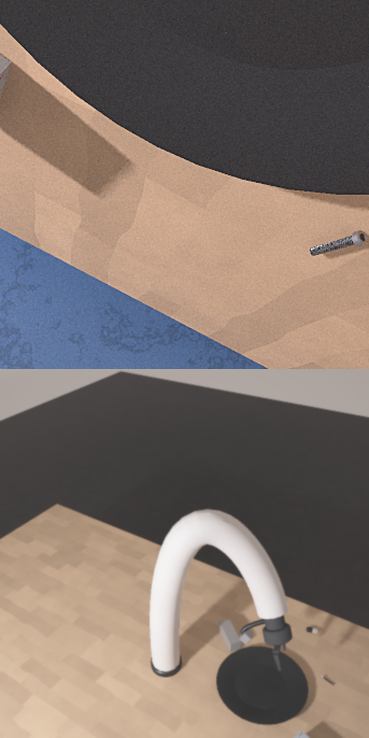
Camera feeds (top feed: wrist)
[request] What's the camera's distance to the bolt seen at (x=352, y=239) in inches?
[reply] approx. 9.0 inches
[request] What depth would a depth sensor at the camera report for the point at (x=207, y=344) in inches?
[reply] approx. 22.2 inches
[request] So how far away from us is the point at (x=192, y=189) in this picture in inches?
[reply] approx. 10.5 inches
[request] The point at (x=227, y=313) — depth in inches?
[reply] approx. 15.8 inches
